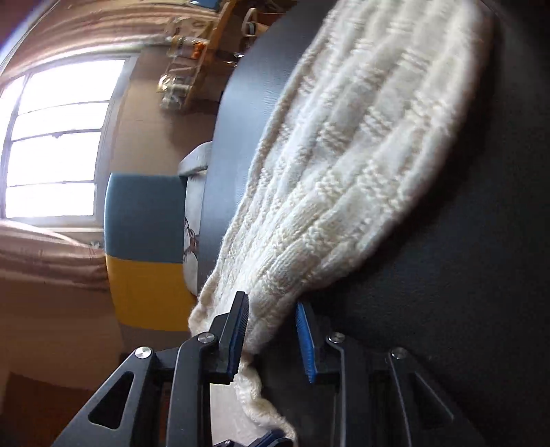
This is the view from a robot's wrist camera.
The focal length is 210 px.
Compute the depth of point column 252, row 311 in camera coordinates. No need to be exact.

I'd say 13 centimetres.

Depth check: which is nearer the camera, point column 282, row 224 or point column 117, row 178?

Looks like point column 282, row 224.

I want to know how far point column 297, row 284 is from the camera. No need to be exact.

Somewhere near 11 centimetres.

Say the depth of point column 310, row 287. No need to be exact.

Roughly 11 centimetres.

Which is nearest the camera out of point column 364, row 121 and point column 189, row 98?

The closer one is point column 364, row 121.

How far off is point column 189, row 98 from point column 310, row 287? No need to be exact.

It comes to 97 centimetres.

